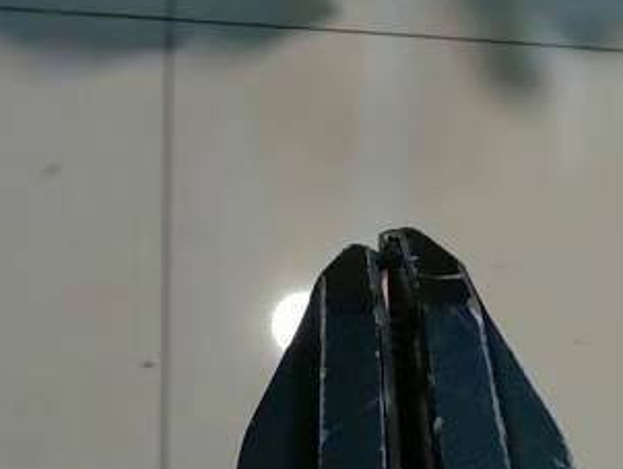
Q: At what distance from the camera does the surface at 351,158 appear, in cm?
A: 86.7
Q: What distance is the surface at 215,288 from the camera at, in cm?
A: 80.9
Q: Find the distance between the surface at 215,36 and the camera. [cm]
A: 88.2
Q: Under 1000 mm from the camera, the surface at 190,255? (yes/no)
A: Yes
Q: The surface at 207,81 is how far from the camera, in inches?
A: 34.1
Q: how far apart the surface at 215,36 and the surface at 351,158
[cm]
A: 19.5
